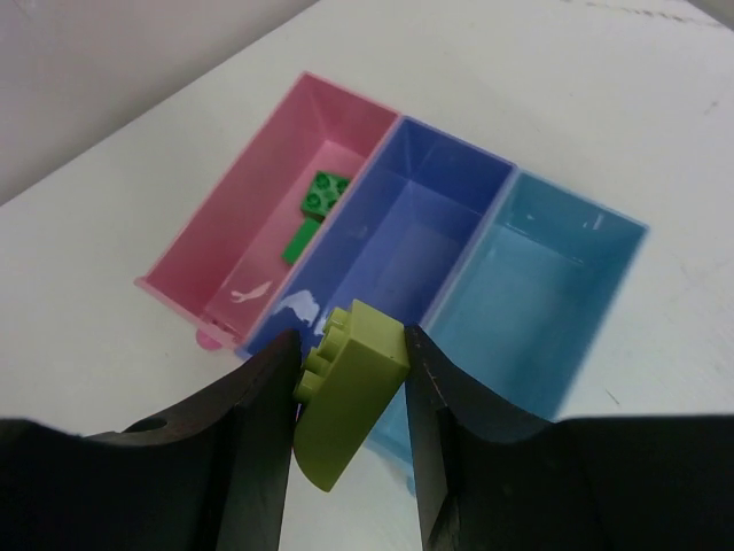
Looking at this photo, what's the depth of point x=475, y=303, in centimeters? 29.5
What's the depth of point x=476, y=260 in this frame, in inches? 10.7
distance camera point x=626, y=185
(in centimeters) 31.4
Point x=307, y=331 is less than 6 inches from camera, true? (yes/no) no
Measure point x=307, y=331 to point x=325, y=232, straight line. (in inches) 3.0
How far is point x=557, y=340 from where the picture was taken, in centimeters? 28.1
